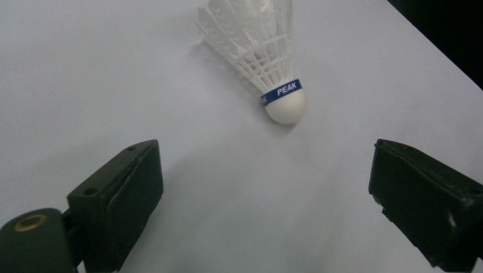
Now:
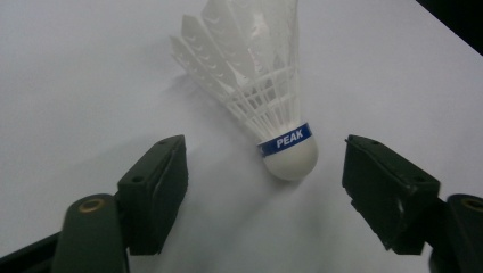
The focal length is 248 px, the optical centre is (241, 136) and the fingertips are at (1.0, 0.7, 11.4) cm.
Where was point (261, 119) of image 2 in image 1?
[265, 75]
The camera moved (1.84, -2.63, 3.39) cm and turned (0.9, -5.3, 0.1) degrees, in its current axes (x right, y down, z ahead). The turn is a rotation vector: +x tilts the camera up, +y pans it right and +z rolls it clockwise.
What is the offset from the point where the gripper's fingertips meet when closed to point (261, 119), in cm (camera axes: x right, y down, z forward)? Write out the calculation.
Same point in image 1: (265, 75)
Lens distortion: small
Corrected for the turn = (265, 75) rotated by (-0.9, 5.3, -0.1) degrees = (288, 78)
Shift in y = 78 - 119 = -41 px
Pixels from centre = 78 - 136 = -58 px
Depth = (focal length * move down - pixels from centre * move ahead) / shift = (248 * (-2.63) - (-58) * 3.39) / (-41) = (-652.24 - (-196.62)) / (-41) = -455.62 / (-41) = 11.1 cm
Right of the camera = (x - centre x) * depth / focal length = (261 - 241) * 11.1 / 248 = 0.9 cm
Down from the camera = (y - centre y) * depth / focal length = (119 - 136) * 11.1 / 248 = -0.8 cm
From the fingertips = (right, down, depth) - fingertips = (0.9, -0.8, 11.1) - (1.0, 0.7, 11.4) = (-0.1, -1.5, -0.3) cm
Between the fingers? maybe
